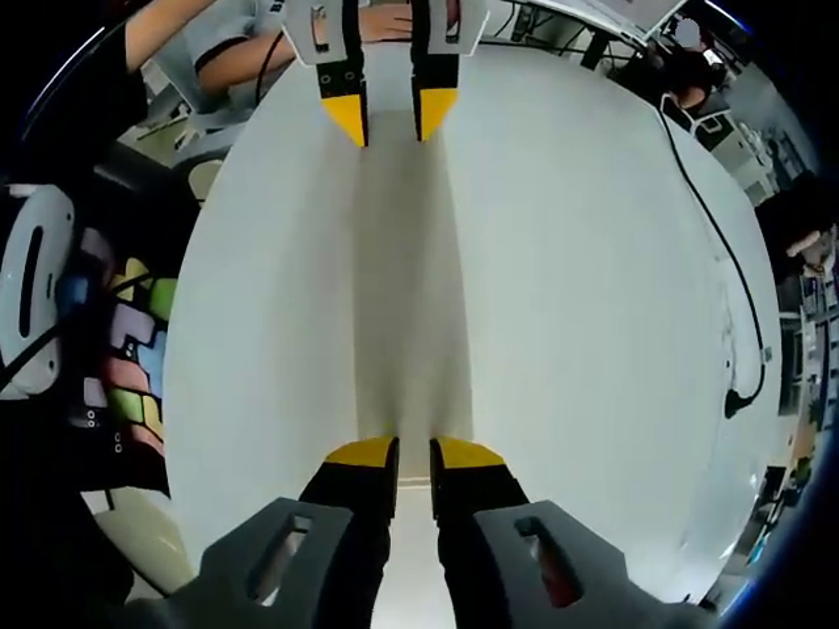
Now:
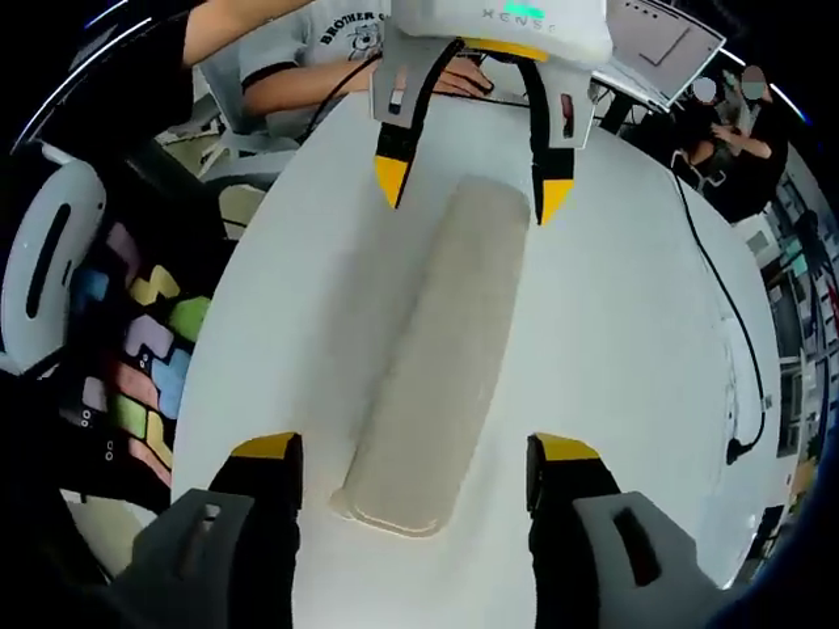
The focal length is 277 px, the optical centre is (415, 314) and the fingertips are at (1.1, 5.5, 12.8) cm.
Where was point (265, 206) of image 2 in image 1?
[221, 177]
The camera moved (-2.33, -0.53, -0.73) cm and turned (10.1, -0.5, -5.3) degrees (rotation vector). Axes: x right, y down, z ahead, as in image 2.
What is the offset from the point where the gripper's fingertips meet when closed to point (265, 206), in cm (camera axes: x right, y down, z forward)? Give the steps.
Same point in image 1: (221, 177)
Lens distortion: too large to triangulate
Depth ≈ 20.6 cm
Right of the camera ≈ -13.3 cm
Down from the camera ≈ -9.6 cm
Offset = (right, down, depth) - fingertips = (-13.3, -9.6, 20.6) - (1.1, 5.5, 12.8) = (-14.4, -15.1, 7.8) cm
Between the fingers? no
